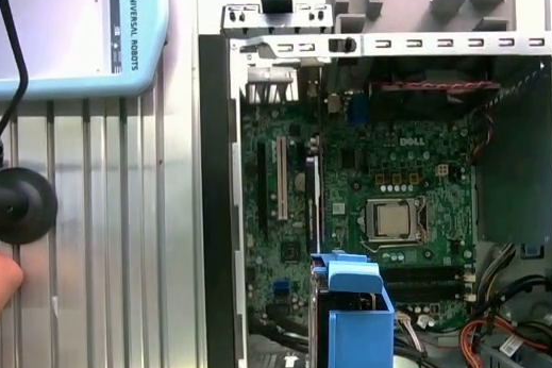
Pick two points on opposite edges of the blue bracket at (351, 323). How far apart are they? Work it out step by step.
Real size ~ 1.9 cm
Opposite edges: (329, 326), (393, 319)
Size in pixels = sqrt((393 - 329)**2 + (326 - 319)**2) = 64 px
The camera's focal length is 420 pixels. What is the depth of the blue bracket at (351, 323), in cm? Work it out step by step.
Depth = focal length * real size / size in pixels = 420 * 1.9 / 64 = 12.5 cm
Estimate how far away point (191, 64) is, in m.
0.460
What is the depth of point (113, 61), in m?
0.422
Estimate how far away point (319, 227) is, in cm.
37.6
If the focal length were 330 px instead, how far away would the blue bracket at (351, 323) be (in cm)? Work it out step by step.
Depth = focal length * real size / size in pixels = 330 * 1.9 / 64 = 9.8 cm
